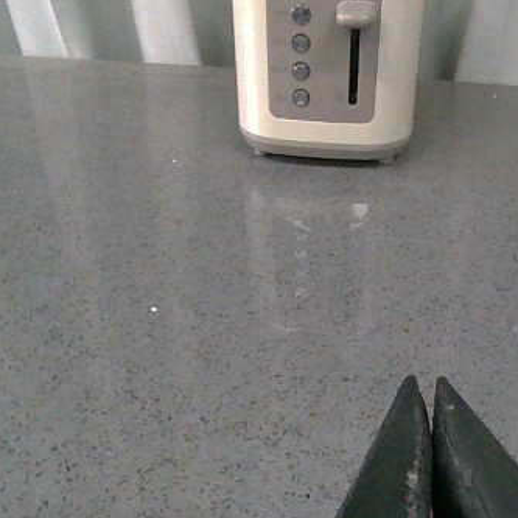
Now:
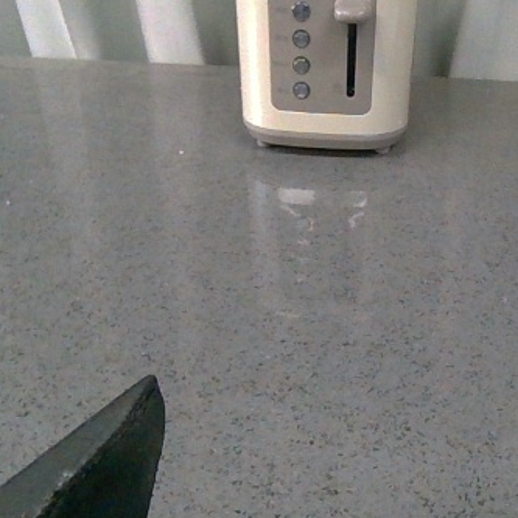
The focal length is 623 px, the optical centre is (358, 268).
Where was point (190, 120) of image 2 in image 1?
[184, 125]
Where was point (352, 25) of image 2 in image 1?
[355, 30]
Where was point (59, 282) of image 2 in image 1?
[39, 305]
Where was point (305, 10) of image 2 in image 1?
[305, 13]
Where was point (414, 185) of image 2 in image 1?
[419, 199]
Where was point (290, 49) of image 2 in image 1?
[289, 53]
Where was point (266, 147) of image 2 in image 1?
[264, 155]
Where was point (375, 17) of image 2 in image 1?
[379, 22]
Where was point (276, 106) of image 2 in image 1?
[274, 114]
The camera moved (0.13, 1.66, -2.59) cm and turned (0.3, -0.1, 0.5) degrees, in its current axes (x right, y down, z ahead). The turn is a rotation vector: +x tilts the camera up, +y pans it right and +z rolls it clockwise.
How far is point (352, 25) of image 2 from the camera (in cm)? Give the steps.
In image 1: (355, 30)
Lens distortion: small
Without the rotation = (355, 30) rotated by (-0.3, 0.1, -0.5) degrees = (354, 34)
Shift in y = 34 - 25 = 9 px, too small to triangulate
Depth by eye ≈ 47.9 cm
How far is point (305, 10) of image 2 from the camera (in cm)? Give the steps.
In image 1: (305, 13)
Lens distortion: small
Without the rotation = (305, 13) rotated by (-0.3, 0.1, -0.5) degrees = (304, 17)
Shift in y = 17 - 10 = 7 px, too small to triangulate
Depth by eye ≈ 47.5 cm
